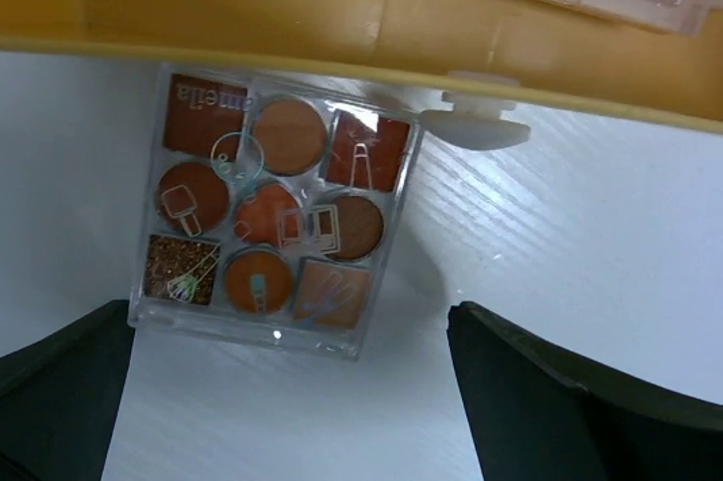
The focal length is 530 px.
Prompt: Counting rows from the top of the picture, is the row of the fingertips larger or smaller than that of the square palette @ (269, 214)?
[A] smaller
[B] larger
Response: B

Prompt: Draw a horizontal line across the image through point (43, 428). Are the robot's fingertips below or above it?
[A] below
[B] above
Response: B

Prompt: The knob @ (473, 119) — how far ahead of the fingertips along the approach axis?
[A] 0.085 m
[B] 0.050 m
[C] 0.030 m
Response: C

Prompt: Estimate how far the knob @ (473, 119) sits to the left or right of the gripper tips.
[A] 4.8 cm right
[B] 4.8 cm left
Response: A

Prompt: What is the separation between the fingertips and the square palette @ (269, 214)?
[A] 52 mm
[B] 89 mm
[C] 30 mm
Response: C

